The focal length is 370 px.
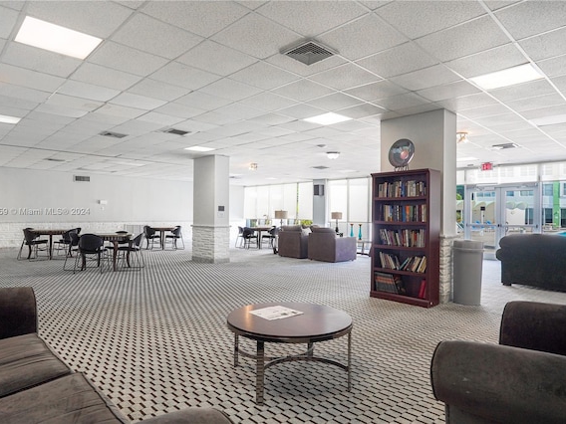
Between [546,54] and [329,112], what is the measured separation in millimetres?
2897

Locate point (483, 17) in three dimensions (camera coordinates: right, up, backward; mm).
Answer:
(1643, 1595, -3071)

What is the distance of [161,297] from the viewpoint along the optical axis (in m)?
5.71

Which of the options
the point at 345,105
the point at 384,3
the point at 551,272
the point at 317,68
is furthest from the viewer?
the point at 551,272

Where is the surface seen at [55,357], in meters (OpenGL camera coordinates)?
(-1.28, -0.82, -2.09)

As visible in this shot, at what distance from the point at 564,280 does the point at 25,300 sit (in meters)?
7.69

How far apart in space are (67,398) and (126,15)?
113 inches

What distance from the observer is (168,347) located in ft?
11.6

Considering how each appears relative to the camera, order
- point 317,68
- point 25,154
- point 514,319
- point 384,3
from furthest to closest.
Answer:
point 25,154
point 317,68
point 384,3
point 514,319

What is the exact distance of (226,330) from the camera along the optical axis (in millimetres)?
4052

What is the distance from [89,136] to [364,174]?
9.81 meters

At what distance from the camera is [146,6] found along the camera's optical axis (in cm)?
296

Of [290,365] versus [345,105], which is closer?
[290,365]

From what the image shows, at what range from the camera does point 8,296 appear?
247 centimetres

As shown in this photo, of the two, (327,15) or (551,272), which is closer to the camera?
(327,15)

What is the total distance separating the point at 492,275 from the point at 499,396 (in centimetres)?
797

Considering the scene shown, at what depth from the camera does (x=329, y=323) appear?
273 cm

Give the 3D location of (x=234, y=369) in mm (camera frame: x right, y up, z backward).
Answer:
(-396, -1292, -3059)

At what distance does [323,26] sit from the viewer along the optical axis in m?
3.24

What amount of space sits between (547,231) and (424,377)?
982 cm

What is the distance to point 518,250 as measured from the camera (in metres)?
6.95

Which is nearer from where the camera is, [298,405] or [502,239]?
[298,405]

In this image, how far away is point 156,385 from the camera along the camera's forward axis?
2741 millimetres
